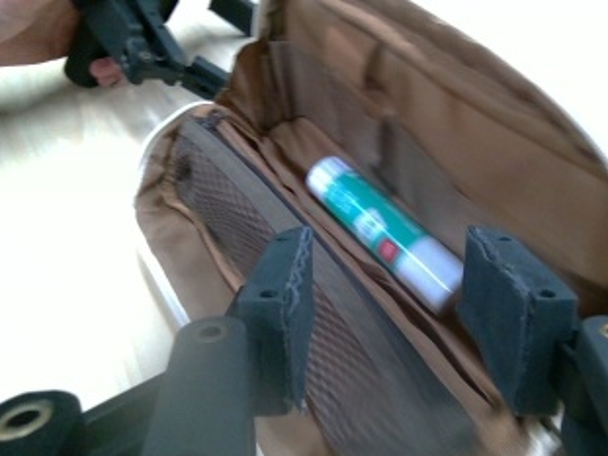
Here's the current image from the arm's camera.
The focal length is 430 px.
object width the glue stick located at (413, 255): 0.022 m
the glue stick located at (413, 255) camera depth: 0.181 m
